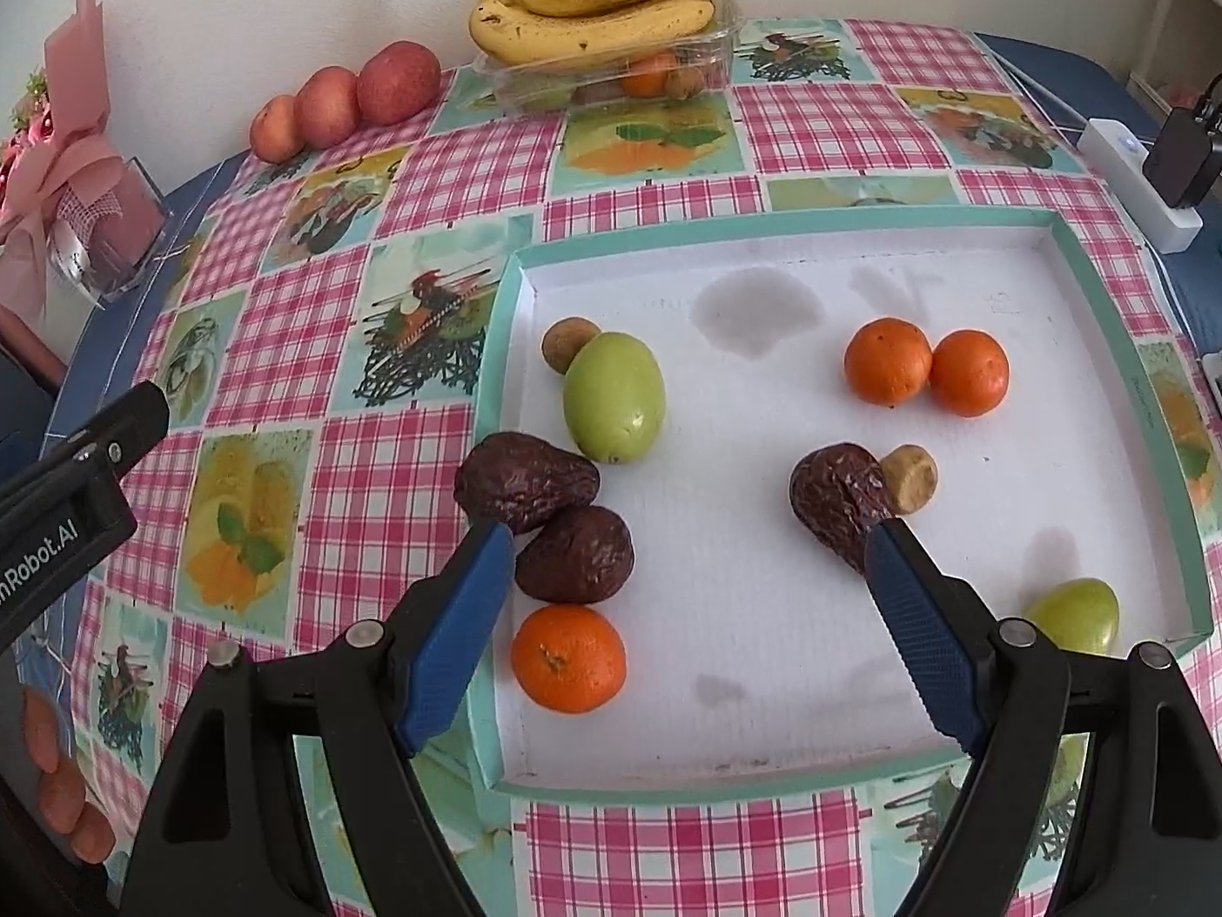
### If the only one of the small brown fruit at (567, 342) and the orange at (567, 658) left unmoved is the one nearest the lens, is the small brown fruit at (567, 342) left unmoved?
No.

### In a nearest-first ordering of the small brown fruit at (567, 342) and the orange at (567, 658) by distance from the camera, would placing the orange at (567, 658) second be correct or wrong?
Wrong.

### With sorted(objs, key=lambda o: -o.x), would the teal-rimmed tray at (1115, 326) appear before or after a detection at the image's centre column?
Before.

### If each half of the frame held a separate inventory, which half's inventory, left or right, would be missing the teal-rimmed tray at (1115, 326)?
Left.

